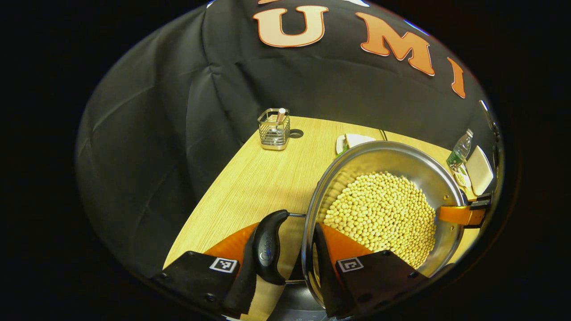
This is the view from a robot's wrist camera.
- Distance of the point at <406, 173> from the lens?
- approximately 180 mm
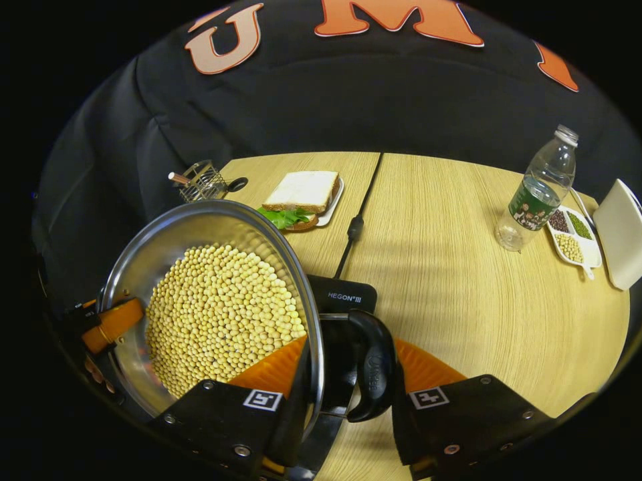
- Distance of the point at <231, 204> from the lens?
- approximately 172 mm
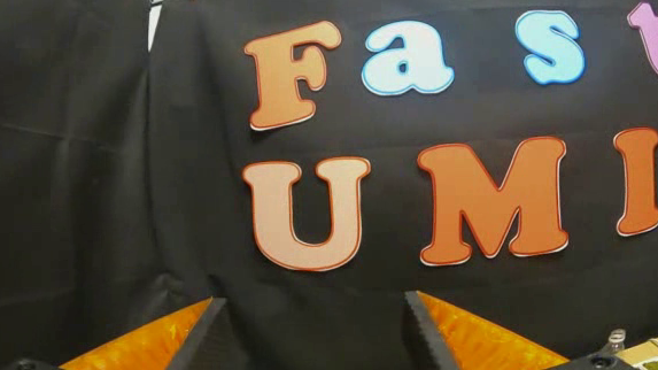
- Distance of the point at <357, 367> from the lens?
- approximately 819 mm
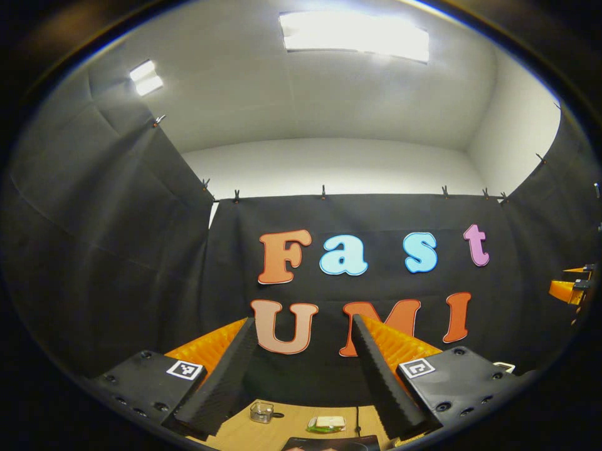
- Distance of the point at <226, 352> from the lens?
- approximately 88 mm
